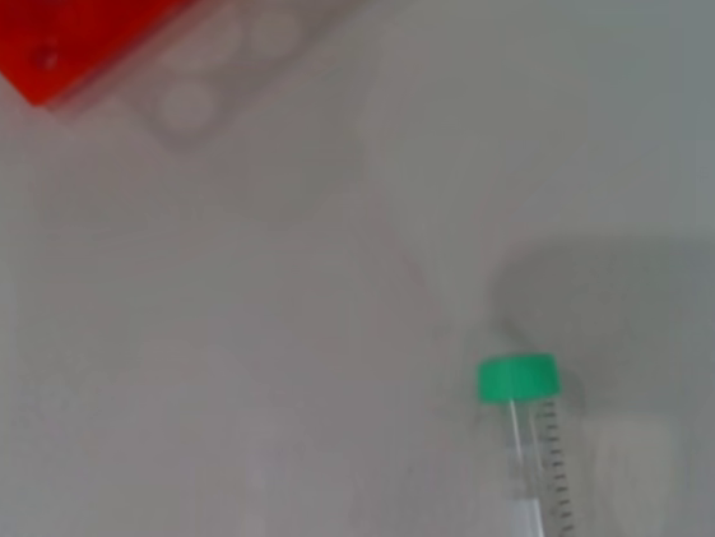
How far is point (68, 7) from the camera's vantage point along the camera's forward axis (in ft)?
0.777

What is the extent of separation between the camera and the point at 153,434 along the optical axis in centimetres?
22.5

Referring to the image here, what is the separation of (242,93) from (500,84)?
0.273 ft

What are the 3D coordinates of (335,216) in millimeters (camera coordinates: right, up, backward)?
(-7, 16, -241)

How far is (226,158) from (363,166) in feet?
0.143

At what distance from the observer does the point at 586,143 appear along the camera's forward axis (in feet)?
0.814

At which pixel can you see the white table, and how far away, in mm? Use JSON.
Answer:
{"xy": [214, 399], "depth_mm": 228}

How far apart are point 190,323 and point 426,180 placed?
86 millimetres

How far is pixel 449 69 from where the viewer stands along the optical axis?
253 millimetres

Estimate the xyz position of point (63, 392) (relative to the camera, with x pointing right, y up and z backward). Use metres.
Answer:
(-0.086, -0.036, -0.227)

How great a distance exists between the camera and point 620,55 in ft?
0.838

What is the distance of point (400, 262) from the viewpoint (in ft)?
0.783

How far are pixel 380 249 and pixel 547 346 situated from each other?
58 mm

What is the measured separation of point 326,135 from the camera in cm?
24.7

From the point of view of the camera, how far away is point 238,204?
24.2 cm
